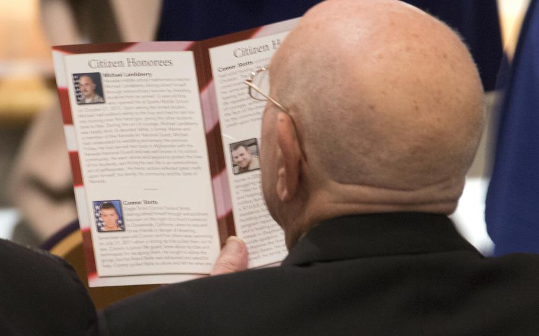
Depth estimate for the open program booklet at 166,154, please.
approximately 95.7 cm
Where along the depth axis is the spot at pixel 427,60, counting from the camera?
approximately 77.7 cm
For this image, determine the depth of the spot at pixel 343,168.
approximately 79.0 cm
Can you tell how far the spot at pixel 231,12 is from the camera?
approximately 116.2 cm
